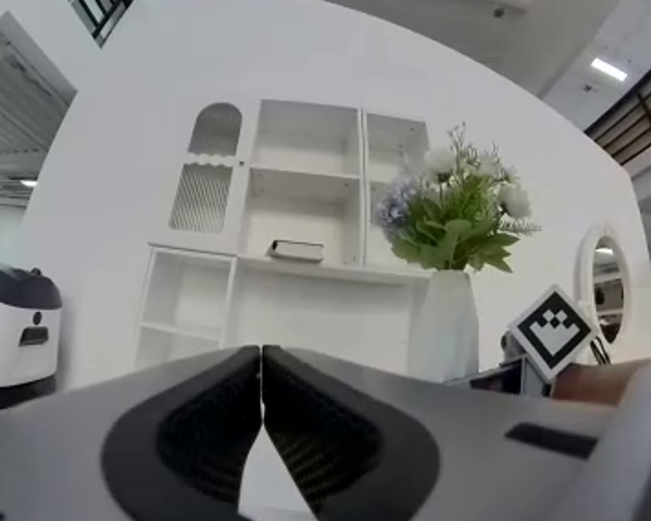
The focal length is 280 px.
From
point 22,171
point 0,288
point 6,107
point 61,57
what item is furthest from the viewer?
point 22,171

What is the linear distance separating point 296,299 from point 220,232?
0.429m

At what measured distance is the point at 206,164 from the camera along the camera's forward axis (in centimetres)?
82.9

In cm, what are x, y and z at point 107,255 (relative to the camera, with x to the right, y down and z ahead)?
(-97.4, 1.1, 100.4)

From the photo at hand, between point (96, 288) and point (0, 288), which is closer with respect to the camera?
point (0, 288)

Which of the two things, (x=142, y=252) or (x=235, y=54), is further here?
(x=235, y=54)

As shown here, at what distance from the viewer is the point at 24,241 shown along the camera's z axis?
3.087 ft

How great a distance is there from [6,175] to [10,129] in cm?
146.1

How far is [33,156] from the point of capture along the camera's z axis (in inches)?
80.22

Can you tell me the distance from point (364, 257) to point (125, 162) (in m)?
1.228

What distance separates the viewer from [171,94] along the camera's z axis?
3.907 feet

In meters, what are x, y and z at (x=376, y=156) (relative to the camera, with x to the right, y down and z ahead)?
(0.244, -0.457, 1.211)

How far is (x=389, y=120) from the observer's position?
1.034m

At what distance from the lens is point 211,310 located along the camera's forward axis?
3.350 ft

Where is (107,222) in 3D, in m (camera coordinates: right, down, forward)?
(-1.014, -0.150, 1.027)

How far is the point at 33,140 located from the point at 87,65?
171.6 cm

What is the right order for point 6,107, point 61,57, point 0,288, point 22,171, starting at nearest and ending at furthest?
1. point 0,288
2. point 61,57
3. point 6,107
4. point 22,171

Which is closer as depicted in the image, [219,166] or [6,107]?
[219,166]

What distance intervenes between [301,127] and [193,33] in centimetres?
119.5

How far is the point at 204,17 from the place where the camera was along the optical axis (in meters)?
1.343

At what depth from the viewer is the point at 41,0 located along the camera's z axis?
0.587 meters

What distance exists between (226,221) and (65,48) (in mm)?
1759

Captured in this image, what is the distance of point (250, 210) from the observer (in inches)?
39.30
